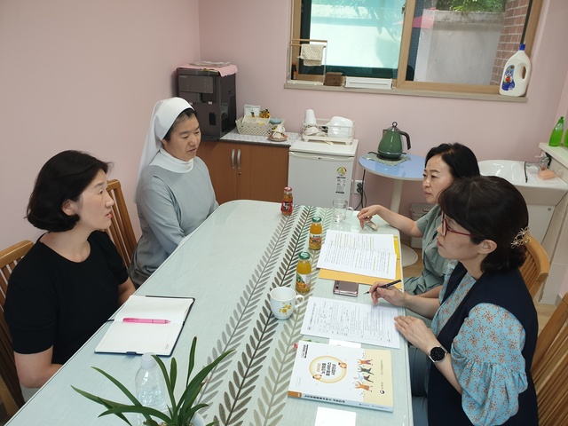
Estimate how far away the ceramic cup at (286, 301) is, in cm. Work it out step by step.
Opposite edges: (269, 300), (304, 300)
Physical size ≈ 11.4 cm
Size in the image = 304 − 269 = 35 px
Focal length ≈ 430 px
Distance = focal length × physical size / size in the image = 430 × 11.4 / 35 = 140.1 cm
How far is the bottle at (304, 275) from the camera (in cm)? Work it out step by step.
Opposite edges: (304, 251), (302, 294)
Physical size ≈ 15.0 cm
Size in the image = √((304 − 302)² + (294 − 251)²) = 43 px
Distance = focal length × physical size / size in the image = 430 × 15.0 / 43 = 150.0 cm
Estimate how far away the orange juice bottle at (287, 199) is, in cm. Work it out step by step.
Opposite edges: (289, 186), (286, 215)
Physical size ≈ 14.4 cm
Size in the image = √((289 − 286)² + (215 − 186)²) = 29 px
Distance = focal length × physical size / size in the image = 430 × 14.4 / 29 = 213.5 cm
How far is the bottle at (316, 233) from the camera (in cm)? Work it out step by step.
Opposite edges: (316, 216), (314, 250)
Physical size ≈ 14.5 cm
Size in the image = √((316 − 314)² + (250 − 216)²) = 34 px
Distance = focal length × physical size / size in the image = 430 × 14.5 / 34 = 183.4 cm
